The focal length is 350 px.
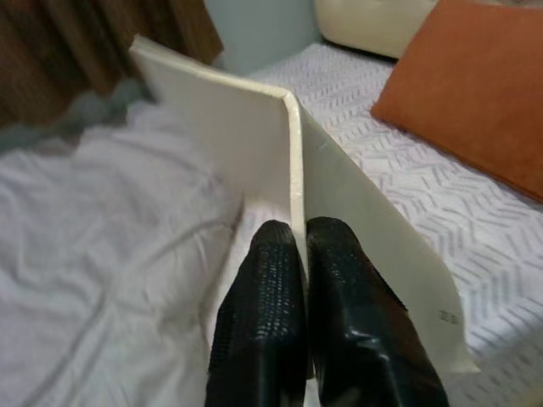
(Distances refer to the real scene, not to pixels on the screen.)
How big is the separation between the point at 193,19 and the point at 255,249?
93.1 cm

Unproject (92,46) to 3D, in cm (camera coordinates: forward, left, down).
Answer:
(83.1, 44.3, -38.1)

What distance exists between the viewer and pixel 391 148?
0.605 metres

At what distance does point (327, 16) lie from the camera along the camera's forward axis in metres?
0.985

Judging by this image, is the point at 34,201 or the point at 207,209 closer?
the point at 207,209

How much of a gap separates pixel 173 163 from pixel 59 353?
0.400 meters

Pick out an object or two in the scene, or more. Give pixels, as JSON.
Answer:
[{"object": "book", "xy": [255, 135]}]

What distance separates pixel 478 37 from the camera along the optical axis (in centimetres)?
50.5

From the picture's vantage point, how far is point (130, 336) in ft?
1.212

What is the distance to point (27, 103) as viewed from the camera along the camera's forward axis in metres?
0.803

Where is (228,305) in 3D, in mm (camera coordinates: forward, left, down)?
(69, 9, 21)

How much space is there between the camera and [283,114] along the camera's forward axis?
11.3cm

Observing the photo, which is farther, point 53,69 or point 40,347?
point 53,69

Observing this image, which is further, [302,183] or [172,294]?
[172,294]

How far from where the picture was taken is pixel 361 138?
654 millimetres

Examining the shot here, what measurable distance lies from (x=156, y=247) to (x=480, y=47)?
0.546m

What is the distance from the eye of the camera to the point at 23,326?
1.599 ft

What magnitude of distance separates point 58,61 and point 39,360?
72.5 cm
